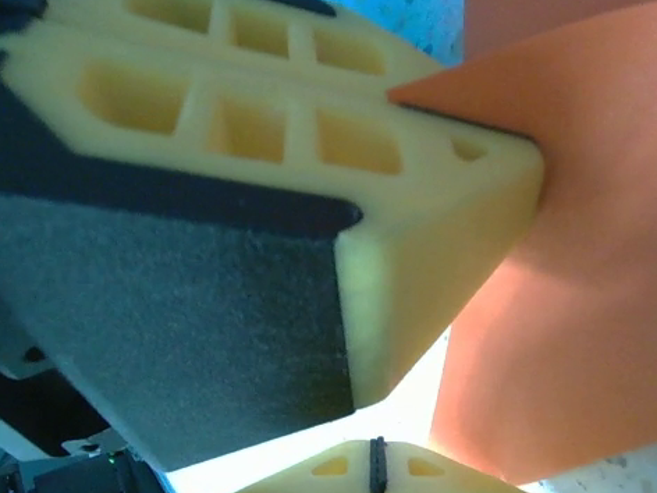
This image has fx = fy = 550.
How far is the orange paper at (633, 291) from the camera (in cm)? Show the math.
Real size ≈ 5.7 cm
Edges: (600, 14), (652, 442)
Size in pixels = sqrt((652 - 600)^2 + (442 - 14)^2) = 431 px
Depth = focal length * real size / size in pixels = 550 * 5.7 / 431 = 7.3 cm
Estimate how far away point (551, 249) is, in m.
0.082
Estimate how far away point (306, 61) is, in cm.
6.8
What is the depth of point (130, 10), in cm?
6.5
